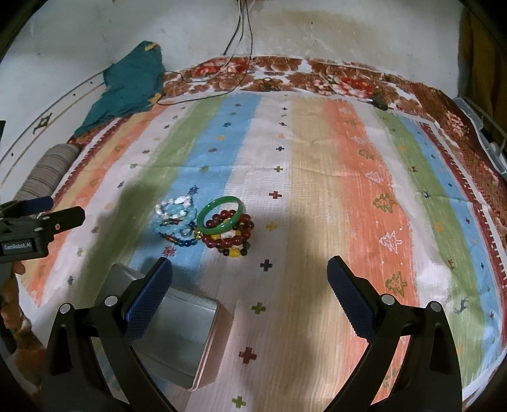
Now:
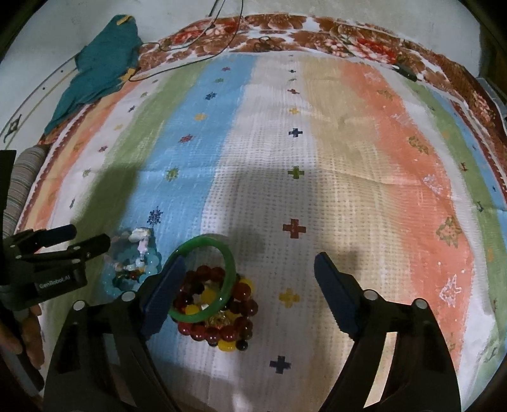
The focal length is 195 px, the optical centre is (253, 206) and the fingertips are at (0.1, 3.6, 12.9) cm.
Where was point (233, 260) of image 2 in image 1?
[242, 205]
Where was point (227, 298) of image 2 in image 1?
[236, 220]
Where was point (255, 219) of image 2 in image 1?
[254, 190]
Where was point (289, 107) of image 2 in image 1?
[278, 134]
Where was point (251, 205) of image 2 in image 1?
[252, 184]
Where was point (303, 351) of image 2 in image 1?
[280, 255]
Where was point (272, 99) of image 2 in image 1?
[268, 128]
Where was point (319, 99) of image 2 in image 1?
[300, 129]
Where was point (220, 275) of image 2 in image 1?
[234, 213]
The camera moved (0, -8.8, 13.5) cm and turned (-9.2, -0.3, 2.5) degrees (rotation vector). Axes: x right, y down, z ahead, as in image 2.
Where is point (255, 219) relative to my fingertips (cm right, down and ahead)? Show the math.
In image 1: (254, 190)
Lens distortion: small
Corrected for the turn = (254, 190) rotated by (9.2, 0.3, -2.5) degrees = (254, 158)
Shift in y = 158 - 219 = -61 px
Pixels from centre = 158 - 206 = -48 px
Depth = (focal length * move down - pixels from centre * move ahead) / shift = (195 * (-8.8) - (-48) * 13.5) / (-61) = (-1716 - (-648)) / (-61) = -1068 / (-61) = 17.5 cm
Right of the camera = (x - centre x) * depth / focal length = (255 - 253) * 17.5 / 195 = 0.2 cm
Down from the camera = (y - centre y) * depth / focal length = (219 - 206) * 17.5 / 195 = 1.2 cm
Offset = (right, down, depth) - fingertips = (0.2, 1.2, 17.5) - (0.1, 3.6, 12.9) = (0.1, -2.4, 4.6) cm
Between the fingers? no
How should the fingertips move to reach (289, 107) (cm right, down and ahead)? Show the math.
In image 1: (278, 134)
Lens distortion: too large to triangulate
Estimated depth ~ 24.8 cm
Right of the camera ~ 5.1 cm
Down from the camera ~ -14.0 cm
Offset = (right, down, depth) - fingertips = (5.1, -14.0, 24.8) - (0.1, 3.6, 12.9) = (5.0, -17.6, 11.9) cm
Between the fingers? no
